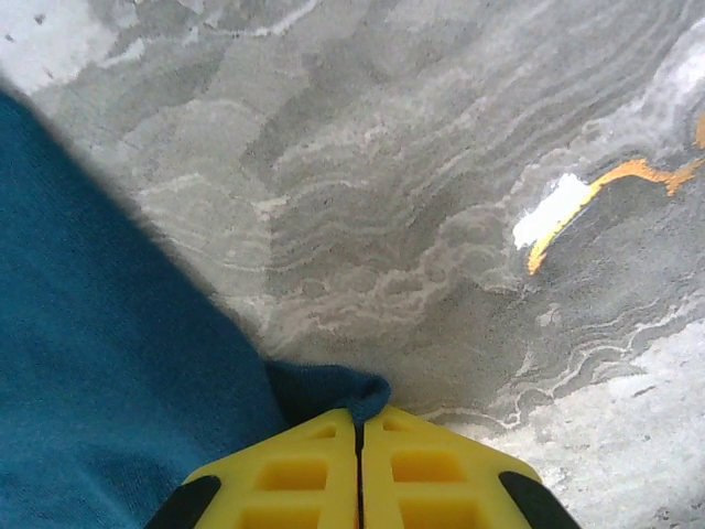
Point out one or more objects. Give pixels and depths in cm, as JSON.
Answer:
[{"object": "blue cloth", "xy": [331, 391], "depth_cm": 9.1}]

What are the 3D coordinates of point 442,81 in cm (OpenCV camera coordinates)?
(1.4, -3.0, 6.9)

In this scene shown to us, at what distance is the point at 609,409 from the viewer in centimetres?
8.9

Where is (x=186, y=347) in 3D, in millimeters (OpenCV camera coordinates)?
(-35, 17, 89)

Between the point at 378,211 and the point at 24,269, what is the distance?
7.0 centimetres

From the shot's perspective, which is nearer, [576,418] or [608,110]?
[608,110]

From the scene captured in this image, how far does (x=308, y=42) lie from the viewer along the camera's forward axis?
2.70 inches

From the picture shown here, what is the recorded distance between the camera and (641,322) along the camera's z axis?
0.08m

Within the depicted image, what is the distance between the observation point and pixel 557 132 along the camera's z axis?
0.232 ft

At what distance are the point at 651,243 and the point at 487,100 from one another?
0.04 metres

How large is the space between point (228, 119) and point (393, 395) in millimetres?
63

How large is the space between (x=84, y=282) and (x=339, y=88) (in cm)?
6.2

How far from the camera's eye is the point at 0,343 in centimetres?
9.0

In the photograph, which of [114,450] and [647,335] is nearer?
[647,335]

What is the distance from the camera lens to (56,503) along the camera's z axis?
0.372ft

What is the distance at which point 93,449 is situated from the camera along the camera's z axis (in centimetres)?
10.3

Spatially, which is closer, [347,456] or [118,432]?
[347,456]

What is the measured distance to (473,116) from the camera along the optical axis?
0.233 feet
